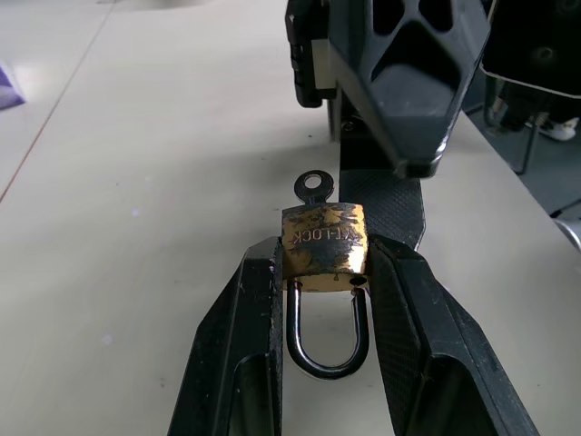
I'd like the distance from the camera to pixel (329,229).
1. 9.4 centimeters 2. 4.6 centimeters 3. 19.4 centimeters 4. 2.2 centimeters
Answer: 1
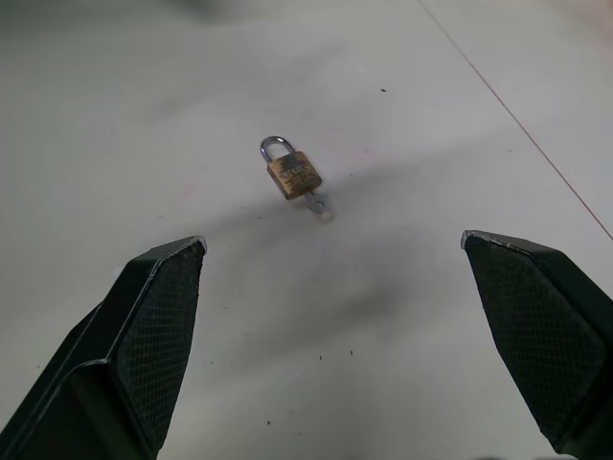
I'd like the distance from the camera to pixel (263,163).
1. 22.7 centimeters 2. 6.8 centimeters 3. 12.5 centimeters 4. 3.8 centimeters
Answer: 1
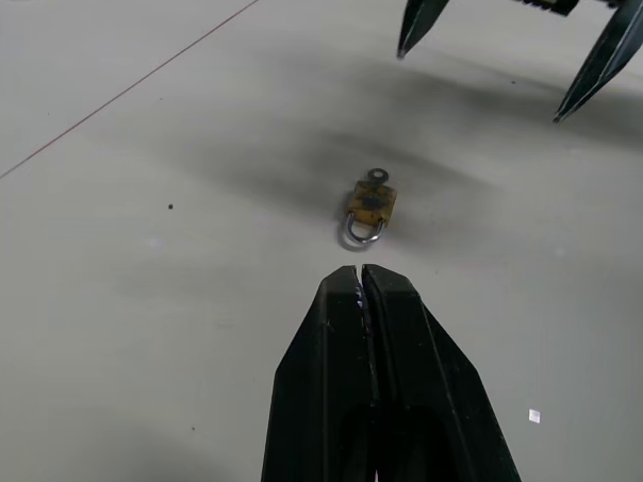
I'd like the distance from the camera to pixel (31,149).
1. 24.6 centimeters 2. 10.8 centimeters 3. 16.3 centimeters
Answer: 1
